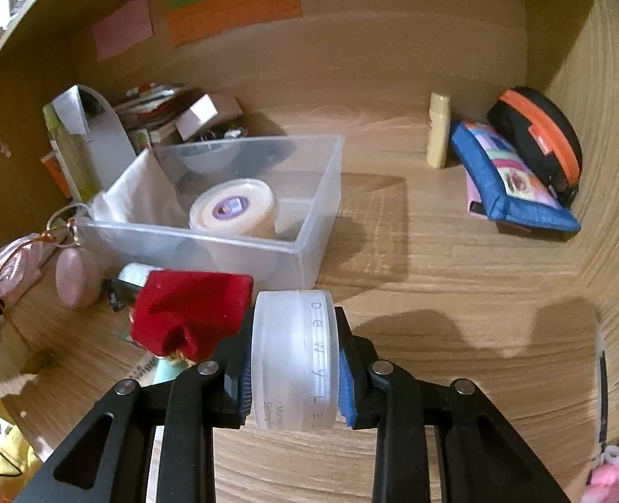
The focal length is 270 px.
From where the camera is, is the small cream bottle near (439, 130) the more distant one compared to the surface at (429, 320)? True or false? True.
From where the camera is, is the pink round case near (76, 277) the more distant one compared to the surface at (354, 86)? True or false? False.
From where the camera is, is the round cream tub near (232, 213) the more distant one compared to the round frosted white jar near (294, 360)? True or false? True.
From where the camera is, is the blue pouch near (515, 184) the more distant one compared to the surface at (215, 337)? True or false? True.
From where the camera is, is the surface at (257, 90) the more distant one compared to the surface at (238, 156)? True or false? True.
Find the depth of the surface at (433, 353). 166 mm.
